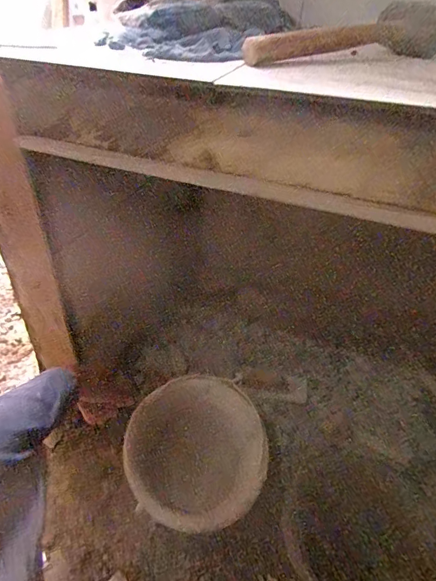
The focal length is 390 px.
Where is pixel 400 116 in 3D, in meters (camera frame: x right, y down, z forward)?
(0.162, -0.157, 0.366)

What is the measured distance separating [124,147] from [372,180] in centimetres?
29.6

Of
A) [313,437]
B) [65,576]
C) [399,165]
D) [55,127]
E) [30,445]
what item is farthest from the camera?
[313,437]

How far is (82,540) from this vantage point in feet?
2.32

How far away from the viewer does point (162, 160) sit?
484mm

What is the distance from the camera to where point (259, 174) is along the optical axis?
45.1 centimetres

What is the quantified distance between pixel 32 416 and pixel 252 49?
0.51m

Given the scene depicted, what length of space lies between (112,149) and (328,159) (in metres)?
0.27

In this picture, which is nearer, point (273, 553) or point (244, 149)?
point (244, 149)

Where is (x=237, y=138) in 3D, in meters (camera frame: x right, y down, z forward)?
(0.019, -0.166, 0.431)

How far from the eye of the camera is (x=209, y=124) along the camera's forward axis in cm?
43.1

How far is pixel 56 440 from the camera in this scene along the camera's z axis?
837 millimetres

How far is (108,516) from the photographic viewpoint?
742 millimetres

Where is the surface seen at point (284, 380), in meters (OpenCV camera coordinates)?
(0.160, 0.225, 0.992)

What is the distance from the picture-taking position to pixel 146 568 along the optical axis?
674 mm

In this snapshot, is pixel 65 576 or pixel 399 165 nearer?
pixel 399 165

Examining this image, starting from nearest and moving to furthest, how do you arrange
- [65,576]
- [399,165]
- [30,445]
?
[399,165] < [30,445] < [65,576]

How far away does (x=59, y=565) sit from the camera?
66.8cm

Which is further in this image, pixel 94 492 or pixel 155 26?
pixel 94 492

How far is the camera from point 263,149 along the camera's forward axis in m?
0.43

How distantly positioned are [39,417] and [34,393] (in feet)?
0.11

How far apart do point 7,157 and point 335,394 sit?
0.85m

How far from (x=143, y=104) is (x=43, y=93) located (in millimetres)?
140
